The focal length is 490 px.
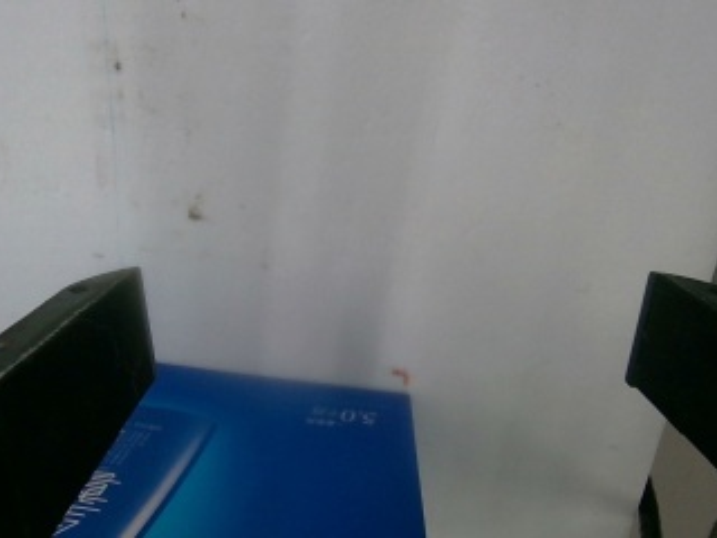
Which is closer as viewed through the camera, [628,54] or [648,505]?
[628,54]

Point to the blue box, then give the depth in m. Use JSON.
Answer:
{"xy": [202, 460], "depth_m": 0.195}

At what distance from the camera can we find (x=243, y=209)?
0.783 feet

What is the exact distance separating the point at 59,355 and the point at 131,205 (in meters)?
0.19

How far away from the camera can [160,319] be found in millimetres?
258

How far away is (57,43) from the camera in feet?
0.72

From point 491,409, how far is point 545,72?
0.562 ft

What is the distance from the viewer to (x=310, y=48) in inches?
8.53

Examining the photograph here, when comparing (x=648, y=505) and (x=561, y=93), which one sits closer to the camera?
(x=561, y=93)

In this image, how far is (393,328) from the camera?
25.5 cm

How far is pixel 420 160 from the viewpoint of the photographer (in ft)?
0.75

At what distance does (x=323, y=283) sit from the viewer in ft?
0.82

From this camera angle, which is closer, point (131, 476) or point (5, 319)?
point (131, 476)

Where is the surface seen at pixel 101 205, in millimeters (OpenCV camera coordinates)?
(-130, -32, 240)

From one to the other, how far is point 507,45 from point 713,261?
5.71 inches

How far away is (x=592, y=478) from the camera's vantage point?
280 millimetres

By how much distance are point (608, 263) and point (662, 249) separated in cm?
2.6

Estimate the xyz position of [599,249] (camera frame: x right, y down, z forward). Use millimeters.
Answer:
(117, -9, 241)
